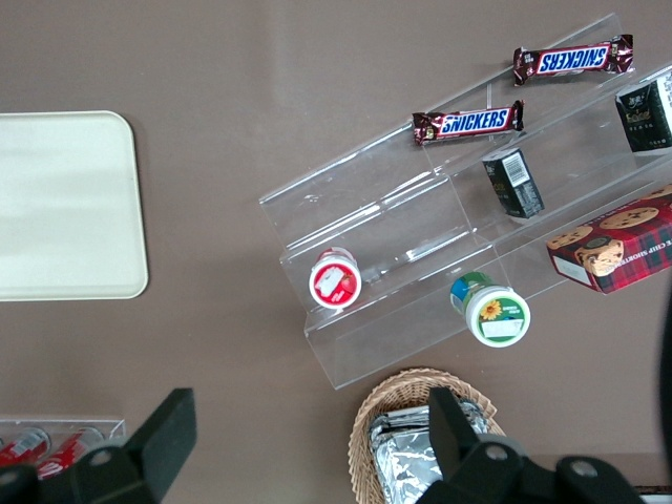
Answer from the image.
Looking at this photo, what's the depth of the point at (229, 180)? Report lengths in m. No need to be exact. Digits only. 0.55
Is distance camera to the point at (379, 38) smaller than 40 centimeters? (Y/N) N
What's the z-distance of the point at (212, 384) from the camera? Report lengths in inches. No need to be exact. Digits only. 24
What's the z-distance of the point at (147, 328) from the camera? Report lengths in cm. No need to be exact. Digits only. 59
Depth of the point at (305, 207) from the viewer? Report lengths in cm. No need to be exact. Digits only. 56
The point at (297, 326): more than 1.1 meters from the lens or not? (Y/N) N
